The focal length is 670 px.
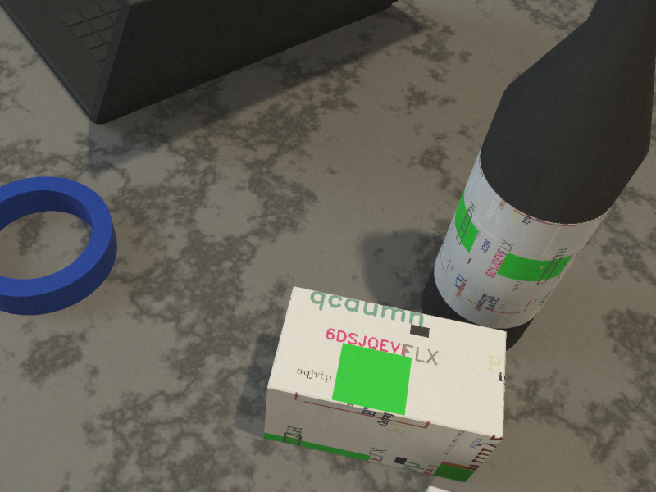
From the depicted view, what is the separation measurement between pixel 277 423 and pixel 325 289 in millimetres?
120

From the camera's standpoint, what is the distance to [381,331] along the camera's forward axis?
38.1 cm

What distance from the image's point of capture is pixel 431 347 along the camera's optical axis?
1.241ft

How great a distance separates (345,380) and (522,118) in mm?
162

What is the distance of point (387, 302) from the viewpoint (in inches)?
19.02

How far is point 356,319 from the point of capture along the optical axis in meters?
0.384

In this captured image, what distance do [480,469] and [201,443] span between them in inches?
6.84

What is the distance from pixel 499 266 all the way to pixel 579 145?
9.6 cm

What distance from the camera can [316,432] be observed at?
392 mm

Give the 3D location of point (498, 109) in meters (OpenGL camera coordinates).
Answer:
(0.086, 0.069, -0.339)

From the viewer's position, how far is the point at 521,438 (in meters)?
0.433

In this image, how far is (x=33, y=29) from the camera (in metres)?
0.601

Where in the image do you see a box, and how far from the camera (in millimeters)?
[387,385], 362 millimeters

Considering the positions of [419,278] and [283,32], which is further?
[283,32]

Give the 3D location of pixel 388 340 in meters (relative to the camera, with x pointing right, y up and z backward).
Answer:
(0.034, -0.053, -0.378)

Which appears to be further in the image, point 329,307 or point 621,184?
point 329,307

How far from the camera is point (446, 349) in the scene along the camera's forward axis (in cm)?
37.8

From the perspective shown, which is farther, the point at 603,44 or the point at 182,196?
the point at 182,196
